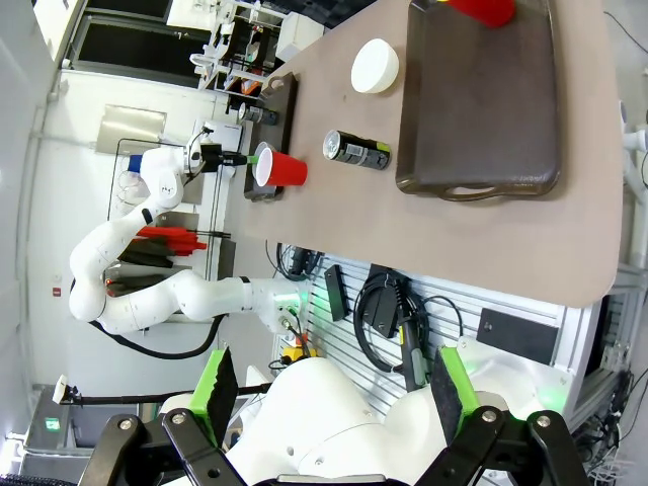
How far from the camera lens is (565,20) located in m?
0.34

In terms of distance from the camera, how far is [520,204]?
1.387 feet

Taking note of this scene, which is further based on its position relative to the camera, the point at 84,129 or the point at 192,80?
the point at 192,80

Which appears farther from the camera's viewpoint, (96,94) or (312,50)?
(96,94)

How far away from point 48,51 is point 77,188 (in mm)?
1701

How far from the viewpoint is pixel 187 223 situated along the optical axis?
4336 mm

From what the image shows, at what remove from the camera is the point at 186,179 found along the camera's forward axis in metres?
1.01

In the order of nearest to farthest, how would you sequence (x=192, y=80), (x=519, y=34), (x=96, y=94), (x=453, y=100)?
(x=519, y=34) → (x=453, y=100) → (x=96, y=94) → (x=192, y=80)

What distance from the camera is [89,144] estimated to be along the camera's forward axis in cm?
356.8

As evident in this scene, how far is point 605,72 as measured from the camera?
1.002ft

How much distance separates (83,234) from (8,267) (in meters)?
1.04

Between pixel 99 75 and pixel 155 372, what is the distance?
3787 mm

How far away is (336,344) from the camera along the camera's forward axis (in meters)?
1.01

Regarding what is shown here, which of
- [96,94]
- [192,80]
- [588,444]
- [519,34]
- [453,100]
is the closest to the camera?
[519,34]

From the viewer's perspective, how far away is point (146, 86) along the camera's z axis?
12.368 ft

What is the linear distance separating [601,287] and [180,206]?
449.3cm

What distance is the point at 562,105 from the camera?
36.5 centimetres

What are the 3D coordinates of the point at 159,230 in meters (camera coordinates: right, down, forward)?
(-1.892, -0.235, 3.917)

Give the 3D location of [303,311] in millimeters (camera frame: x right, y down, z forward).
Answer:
(-68, 192, 1153)

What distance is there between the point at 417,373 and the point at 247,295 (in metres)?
0.62

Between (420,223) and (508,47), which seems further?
(420,223)

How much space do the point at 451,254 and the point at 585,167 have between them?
0.24m

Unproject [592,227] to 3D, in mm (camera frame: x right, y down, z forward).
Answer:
(302, -27, 337)
